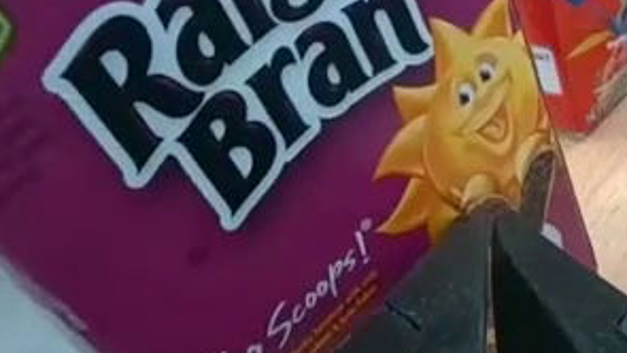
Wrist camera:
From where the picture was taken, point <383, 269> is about 4.0 in away.
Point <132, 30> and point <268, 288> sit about 1.4 in from each other.
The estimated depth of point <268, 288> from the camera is 3.6 in.
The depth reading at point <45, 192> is 3.0 in.
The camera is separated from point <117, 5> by 3.0 in.
